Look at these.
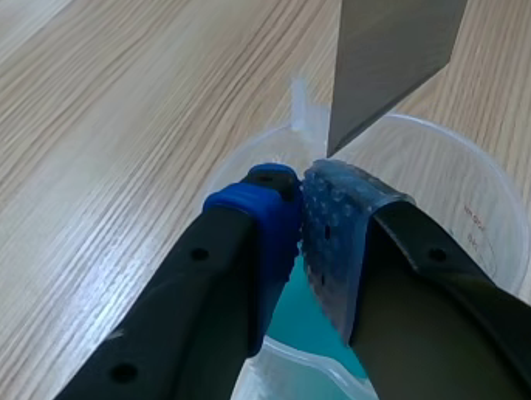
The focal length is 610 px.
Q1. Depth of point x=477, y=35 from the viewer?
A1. Point x=477, y=35 sits about 37.0 cm away.

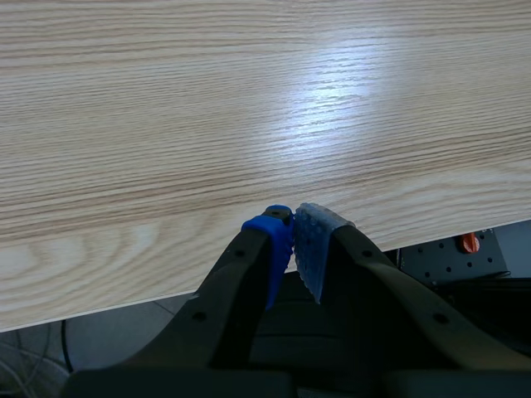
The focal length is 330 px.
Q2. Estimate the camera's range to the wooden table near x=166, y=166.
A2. Maybe 16.0 cm.

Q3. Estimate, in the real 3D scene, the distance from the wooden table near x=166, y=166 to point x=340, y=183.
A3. About 8.9 cm, straight-line.

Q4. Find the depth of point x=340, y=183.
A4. Estimated at 17.0 cm.

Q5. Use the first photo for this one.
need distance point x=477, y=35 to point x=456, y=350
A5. My estimate is 33.2 cm.

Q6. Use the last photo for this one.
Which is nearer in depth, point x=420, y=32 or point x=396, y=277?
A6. Point x=396, y=277, by the look of it.

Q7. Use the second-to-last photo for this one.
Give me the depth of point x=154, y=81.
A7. It's roughly 35.5 cm from the lens.

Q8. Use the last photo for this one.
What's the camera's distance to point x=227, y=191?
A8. I'd estimate 16.2 cm.

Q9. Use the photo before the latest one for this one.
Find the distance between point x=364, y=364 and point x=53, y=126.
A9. Around 27.5 cm, point to point.

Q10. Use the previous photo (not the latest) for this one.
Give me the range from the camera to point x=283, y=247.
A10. Point x=283, y=247 sits about 11.5 cm away.

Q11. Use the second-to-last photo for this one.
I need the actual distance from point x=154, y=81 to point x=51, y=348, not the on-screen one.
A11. About 16.8 cm, straight-line.

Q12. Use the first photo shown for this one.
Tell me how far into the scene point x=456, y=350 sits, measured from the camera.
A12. 7.9 cm or so.

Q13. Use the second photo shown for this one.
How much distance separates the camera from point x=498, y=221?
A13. Its depth is about 17.7 cm.

